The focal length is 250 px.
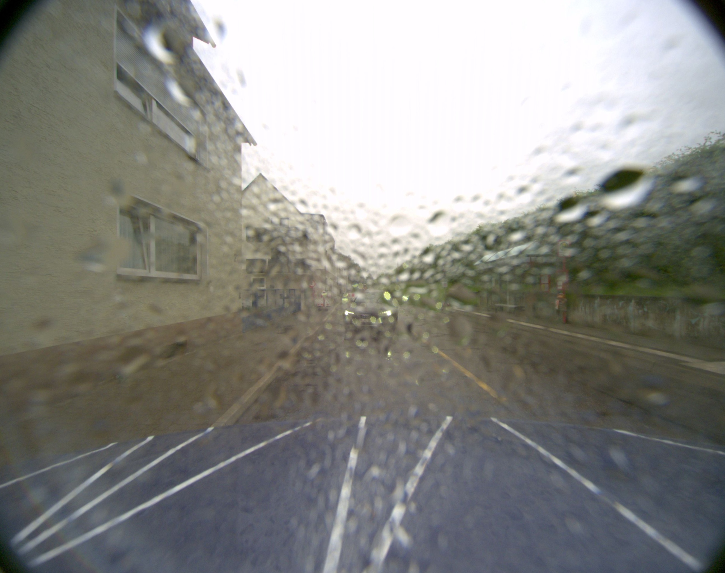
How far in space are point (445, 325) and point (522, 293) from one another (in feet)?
18.2

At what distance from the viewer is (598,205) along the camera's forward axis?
32.4 ft

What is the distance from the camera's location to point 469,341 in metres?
7.70

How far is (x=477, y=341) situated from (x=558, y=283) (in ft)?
14.4

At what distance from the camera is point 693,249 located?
7.23m

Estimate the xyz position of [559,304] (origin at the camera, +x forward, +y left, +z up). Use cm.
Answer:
(911, -701, -54)

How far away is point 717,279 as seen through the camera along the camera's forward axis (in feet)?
22.5

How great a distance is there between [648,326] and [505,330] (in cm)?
356

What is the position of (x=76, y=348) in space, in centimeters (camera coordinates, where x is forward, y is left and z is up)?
(344, 388, -79)

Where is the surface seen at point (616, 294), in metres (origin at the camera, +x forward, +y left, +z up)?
(8.45, -8.39, -0.17)

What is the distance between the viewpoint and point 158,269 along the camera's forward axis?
18.2 ft

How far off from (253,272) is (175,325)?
62.6 feet

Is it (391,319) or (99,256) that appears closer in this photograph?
(99,256)

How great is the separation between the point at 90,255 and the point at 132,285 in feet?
3.32

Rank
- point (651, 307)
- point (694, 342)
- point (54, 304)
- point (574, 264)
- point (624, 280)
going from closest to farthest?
1. point (54, 304)
2. point (694, 342)
3. point (651, 307)
4. point (624, 280)
5. point (574, 264)

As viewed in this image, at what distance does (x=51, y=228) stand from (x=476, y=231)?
2031cm

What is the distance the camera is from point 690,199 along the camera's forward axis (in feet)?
23.4

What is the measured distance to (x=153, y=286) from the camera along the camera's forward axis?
5004mm

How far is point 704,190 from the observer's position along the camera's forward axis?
6.79 m

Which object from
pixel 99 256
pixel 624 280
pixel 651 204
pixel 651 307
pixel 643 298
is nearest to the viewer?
pixel 99 256

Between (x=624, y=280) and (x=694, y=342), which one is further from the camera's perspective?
(x=624, y=280)

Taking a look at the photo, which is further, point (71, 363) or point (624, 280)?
point (624, 280)

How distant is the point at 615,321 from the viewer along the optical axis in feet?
24.5
